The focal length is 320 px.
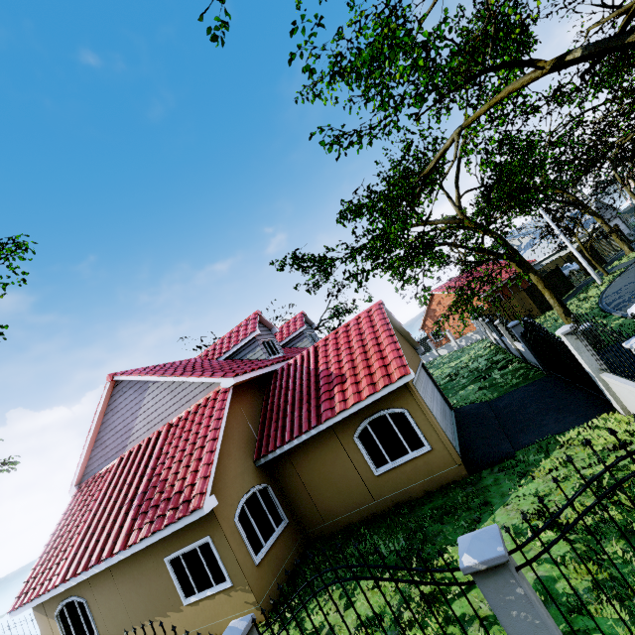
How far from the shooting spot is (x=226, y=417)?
37.0ft

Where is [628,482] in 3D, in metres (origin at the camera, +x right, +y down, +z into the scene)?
(5.74, 3.05, 5.86)

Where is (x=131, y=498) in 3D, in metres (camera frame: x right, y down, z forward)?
(-6.41, 6.24, 10.95)

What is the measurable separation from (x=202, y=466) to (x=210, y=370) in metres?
4.38

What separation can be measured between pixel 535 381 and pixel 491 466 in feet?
20.2

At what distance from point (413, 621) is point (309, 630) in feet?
9.25

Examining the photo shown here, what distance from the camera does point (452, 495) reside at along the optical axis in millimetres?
8688

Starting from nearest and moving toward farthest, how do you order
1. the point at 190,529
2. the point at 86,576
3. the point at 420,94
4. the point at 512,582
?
the point at 512,582 → the point at 420,94 → the point at 190,529 → the point at 86,576

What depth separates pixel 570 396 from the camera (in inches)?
407

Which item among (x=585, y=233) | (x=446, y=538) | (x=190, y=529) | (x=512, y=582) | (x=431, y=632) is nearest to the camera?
(x=512, y=582)

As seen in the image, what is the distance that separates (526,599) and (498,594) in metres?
0.21

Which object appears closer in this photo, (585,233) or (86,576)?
(86,576)

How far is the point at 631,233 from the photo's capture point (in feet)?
116

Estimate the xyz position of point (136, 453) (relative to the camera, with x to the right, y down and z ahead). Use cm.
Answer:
(-757, 570, 1327)

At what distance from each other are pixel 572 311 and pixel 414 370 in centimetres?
1670

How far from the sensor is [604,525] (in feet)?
17.5

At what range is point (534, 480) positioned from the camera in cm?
735

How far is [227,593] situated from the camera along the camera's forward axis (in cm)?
868

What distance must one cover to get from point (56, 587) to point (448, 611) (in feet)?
41.7

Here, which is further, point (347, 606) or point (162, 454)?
point (162, 454)

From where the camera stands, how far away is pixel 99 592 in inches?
414

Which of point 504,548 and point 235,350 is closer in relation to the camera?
point 504,548

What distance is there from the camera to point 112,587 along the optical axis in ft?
33.8
